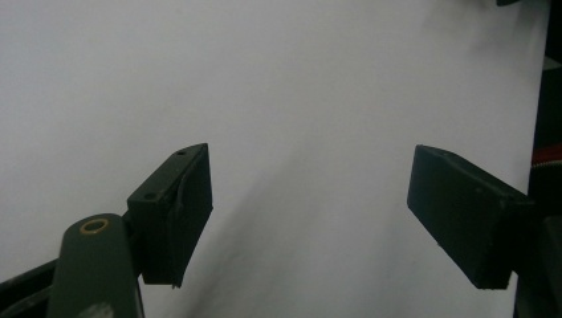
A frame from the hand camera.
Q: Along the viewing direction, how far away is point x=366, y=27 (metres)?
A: 0.220 m
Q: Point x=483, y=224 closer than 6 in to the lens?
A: yes
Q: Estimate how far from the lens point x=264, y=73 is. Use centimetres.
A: 18.3 cm
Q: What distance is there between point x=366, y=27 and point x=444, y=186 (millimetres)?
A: 175 mm
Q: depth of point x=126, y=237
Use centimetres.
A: 6.2 cm
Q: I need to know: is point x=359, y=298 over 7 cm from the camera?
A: yes
